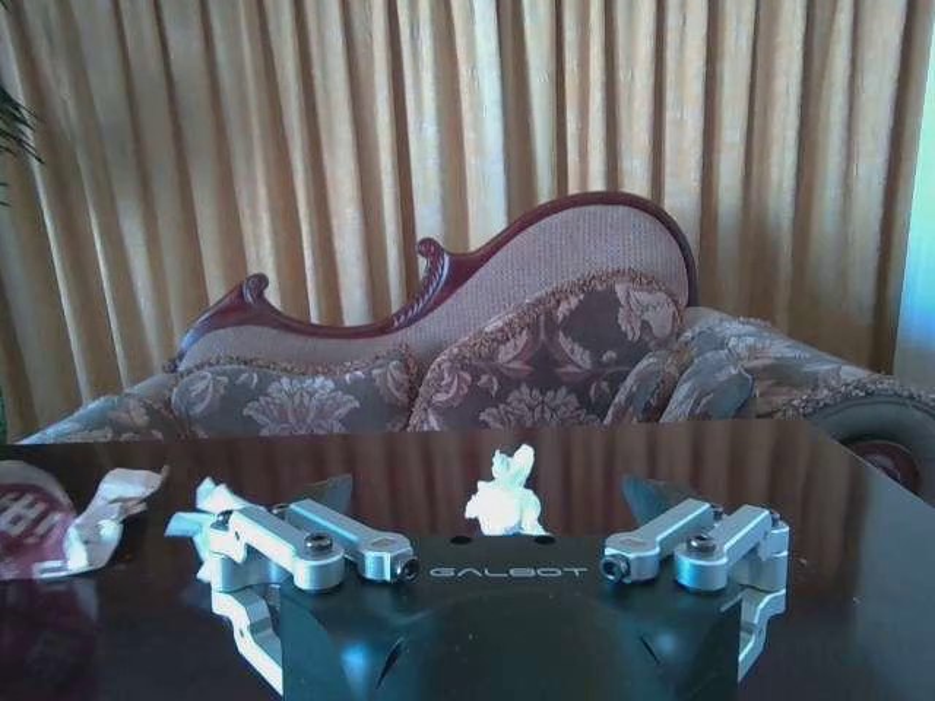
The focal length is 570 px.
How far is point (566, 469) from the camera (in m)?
0.528
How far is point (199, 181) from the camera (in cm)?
229.0
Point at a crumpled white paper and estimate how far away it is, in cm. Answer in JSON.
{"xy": [507, 494], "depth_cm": 42.7}
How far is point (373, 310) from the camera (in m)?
2.354
